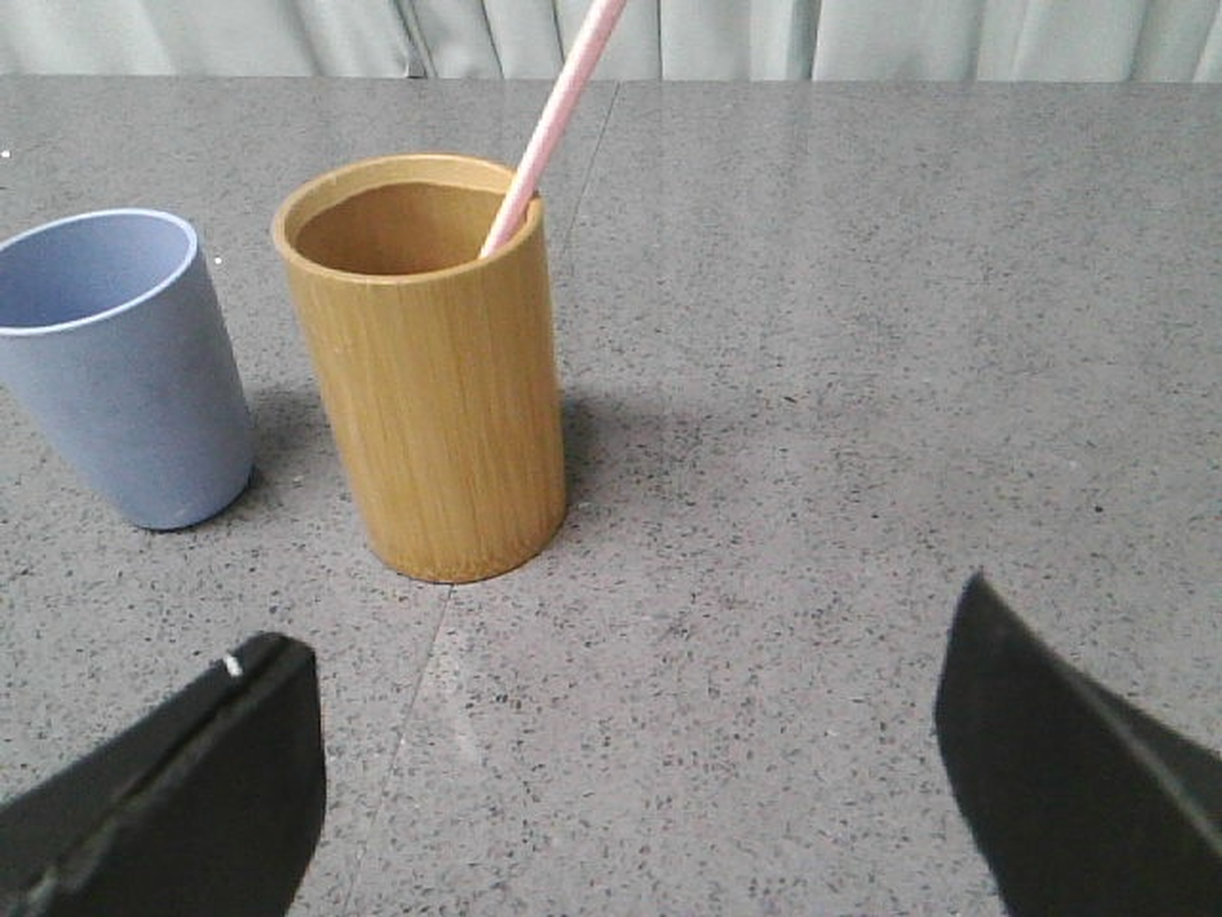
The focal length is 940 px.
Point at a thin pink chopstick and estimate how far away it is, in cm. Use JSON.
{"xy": [556, 125], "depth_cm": 28.5}
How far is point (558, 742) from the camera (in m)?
0.296
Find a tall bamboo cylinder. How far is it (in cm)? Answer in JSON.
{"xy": [436, 373], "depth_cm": 28.3}
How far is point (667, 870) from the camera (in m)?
0.266
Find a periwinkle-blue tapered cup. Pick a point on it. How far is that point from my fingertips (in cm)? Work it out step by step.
Where the fingertips would meet: at (629, 694), depth ≈ 11.7 cm
Periwinkle-blue tapered cup: at (121, 365), depth ≈ 31.0 cm
Forward = object depth - fingertip depth = 31.0 - 11.7 = 19.3 cm
Right of the fingertips ≈ -16.1 cm
Down from the fingertips ≈ -5.5 cm
Straight-line distance = √(forward² + right² + down²) = √(19.3² + (-16.1)² + (-5.5)²) = 25.7 cm
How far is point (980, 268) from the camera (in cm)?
48.8
